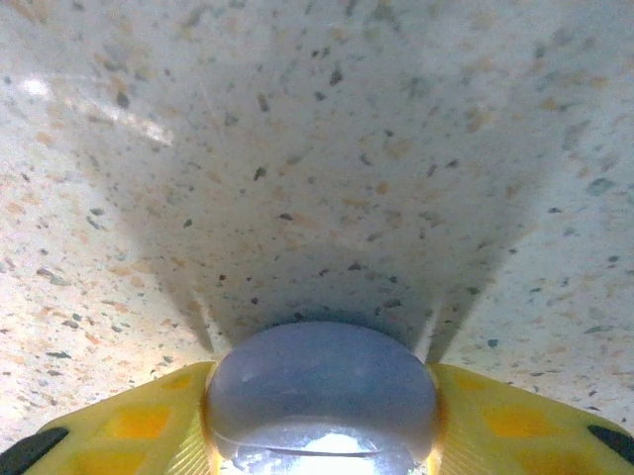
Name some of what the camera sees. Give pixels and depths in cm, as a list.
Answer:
- rounded purple case (322,391): 6.9 cm

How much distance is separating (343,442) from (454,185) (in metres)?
0.051

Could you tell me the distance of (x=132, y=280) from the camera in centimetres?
7.8

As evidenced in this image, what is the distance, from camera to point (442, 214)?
0.065m

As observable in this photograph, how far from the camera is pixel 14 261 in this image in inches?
2.99

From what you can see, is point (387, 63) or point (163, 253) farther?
point (163, 253)

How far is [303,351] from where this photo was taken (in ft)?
0.235

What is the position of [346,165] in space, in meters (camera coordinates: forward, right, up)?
(0.060, 0.004, 0.012)

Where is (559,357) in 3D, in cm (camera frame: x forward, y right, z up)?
(8.7, 5.4, -2.6)

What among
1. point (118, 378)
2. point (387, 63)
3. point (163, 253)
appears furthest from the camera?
point (118, 378)

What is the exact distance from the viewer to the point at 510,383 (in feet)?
0.309

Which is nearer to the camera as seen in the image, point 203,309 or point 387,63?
point 387,63

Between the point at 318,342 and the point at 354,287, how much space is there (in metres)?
0.013

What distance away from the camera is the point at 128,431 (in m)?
0.071

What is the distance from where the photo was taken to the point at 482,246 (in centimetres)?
6.9

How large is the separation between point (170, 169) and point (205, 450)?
0.174ft

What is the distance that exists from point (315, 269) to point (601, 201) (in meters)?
0.049

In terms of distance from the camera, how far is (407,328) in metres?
0.083
